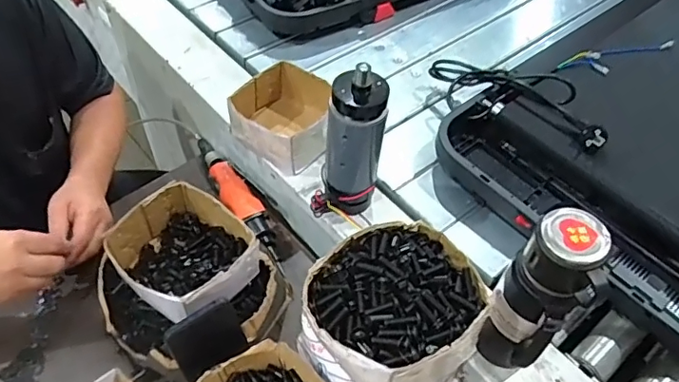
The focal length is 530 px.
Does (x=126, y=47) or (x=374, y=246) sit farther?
(x=126, y=47)

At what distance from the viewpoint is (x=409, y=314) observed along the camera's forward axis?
47.3cm

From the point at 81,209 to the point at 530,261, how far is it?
23.69 inches

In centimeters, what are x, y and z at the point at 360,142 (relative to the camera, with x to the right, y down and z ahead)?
(2.7, -6.2, 66.7)

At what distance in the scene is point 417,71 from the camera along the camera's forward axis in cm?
97.3

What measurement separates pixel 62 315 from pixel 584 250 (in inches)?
26.28

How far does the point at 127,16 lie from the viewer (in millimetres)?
1038

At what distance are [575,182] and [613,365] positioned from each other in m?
0.270

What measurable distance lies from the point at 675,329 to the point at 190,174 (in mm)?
745

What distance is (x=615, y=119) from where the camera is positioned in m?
1.092

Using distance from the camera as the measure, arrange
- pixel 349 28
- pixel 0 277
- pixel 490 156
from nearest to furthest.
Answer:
pixel 0 277 → pixel 490 156 → pixel 349 28

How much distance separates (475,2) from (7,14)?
87.4 cm

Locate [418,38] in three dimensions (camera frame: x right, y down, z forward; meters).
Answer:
(0.155, -0.298, 1.035)

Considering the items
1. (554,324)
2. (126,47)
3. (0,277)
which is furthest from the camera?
(126,47)

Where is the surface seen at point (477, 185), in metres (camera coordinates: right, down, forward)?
(0.200, -0.008, 0.766)

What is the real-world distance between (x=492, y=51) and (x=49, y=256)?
0.819 metres

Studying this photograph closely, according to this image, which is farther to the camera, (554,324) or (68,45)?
(68,45)

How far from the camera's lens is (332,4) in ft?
3.266

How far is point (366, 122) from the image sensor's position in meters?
0.634

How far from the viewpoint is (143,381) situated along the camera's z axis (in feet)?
2.205

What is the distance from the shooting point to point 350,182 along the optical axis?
717 mm

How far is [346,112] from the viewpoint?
24.84 inches
